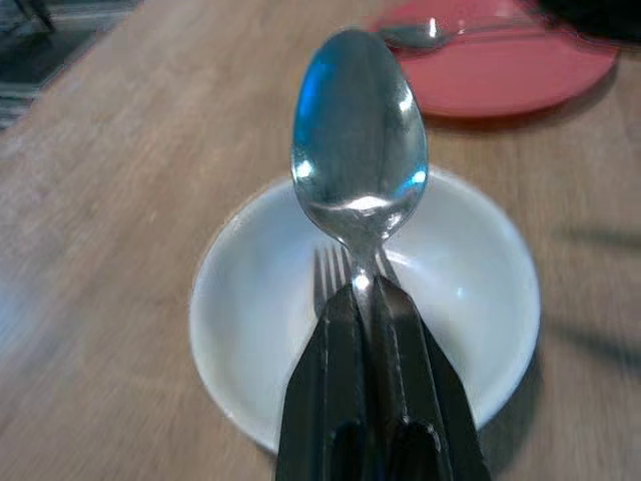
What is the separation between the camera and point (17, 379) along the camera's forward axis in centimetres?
21.2

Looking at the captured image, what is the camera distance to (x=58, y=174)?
0.329m

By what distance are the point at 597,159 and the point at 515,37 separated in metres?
0.139

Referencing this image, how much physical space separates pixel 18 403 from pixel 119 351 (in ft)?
0.177

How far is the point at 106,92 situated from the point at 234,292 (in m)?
0.334

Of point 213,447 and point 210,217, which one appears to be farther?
point 210,217

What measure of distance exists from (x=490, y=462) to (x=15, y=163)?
412 millimetres

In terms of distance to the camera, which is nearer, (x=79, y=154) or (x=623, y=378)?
(x=623, y=378)

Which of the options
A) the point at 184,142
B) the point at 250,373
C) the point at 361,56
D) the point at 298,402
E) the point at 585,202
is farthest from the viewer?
the point at 184,142

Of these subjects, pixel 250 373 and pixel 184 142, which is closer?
pixel 250 373

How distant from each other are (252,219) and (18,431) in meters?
0.152

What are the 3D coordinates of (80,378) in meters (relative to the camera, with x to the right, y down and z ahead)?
(-0.124, 0.071, 0.205)

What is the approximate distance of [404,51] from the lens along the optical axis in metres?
0.332

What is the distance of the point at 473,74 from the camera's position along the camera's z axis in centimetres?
29.5

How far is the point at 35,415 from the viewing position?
7.79 inches

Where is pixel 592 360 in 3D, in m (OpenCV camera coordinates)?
(0.109, 0.050, 0.166)

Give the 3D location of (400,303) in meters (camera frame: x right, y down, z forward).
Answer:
(0.016, 0.014, 0.088)

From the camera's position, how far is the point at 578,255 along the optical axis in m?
0.198

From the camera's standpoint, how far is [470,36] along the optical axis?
328mm

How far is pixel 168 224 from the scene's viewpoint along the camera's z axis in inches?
10.50

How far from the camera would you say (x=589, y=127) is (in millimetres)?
250

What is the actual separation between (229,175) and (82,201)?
11.4cm

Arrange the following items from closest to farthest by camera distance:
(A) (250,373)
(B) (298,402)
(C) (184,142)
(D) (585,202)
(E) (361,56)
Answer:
1. (B) (298,402)
2. (E) (361,56)
3. (A) (250,373)
4. (D) (585,202)
5. (C) (184,142)
